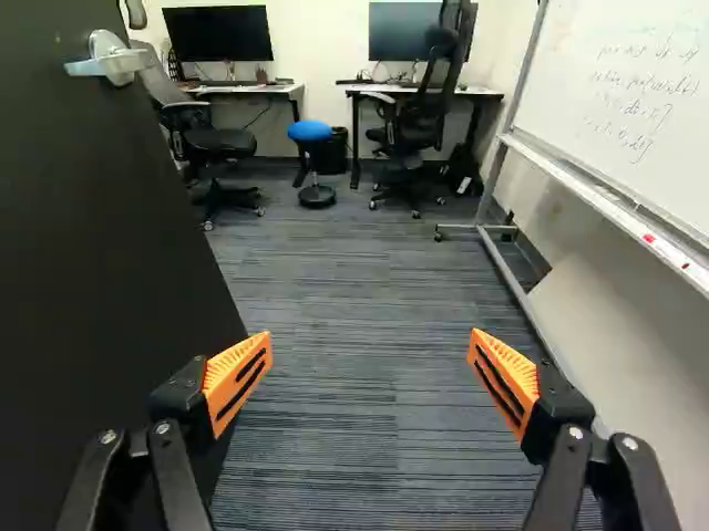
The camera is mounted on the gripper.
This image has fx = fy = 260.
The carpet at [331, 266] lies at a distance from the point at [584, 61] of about 139.7 cm.
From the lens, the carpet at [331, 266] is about 163.0 cm away.
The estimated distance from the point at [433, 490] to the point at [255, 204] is 218.4 cm.
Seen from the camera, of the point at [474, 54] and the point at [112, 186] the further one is the point at [474, 54].
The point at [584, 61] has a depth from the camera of 88.7 cm.
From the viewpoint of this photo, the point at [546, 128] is 110.8 cm away.
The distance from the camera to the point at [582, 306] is 102.8 cm.
